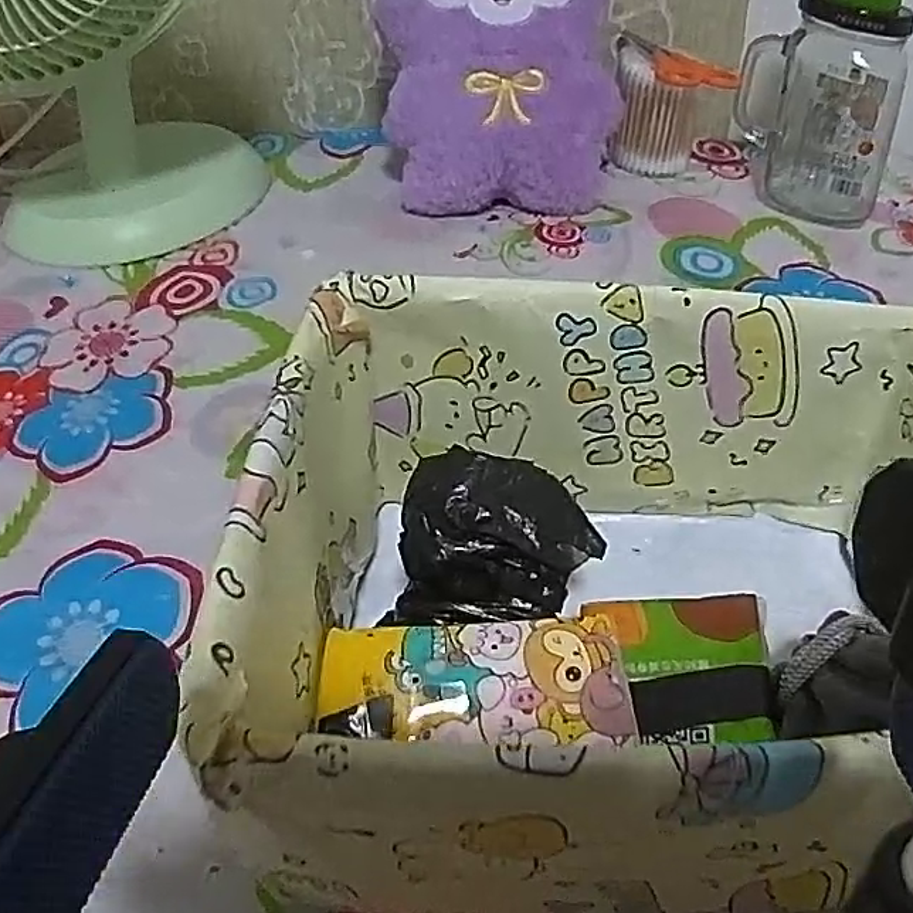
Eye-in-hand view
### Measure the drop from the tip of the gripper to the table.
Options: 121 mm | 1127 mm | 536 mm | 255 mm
121 mm

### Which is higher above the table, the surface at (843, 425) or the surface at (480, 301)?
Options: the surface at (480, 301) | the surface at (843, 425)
the surface at (480, 301)

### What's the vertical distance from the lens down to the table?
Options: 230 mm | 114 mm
230 mm

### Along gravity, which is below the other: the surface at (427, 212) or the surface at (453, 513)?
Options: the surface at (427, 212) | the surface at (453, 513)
the surface at (427, 212)

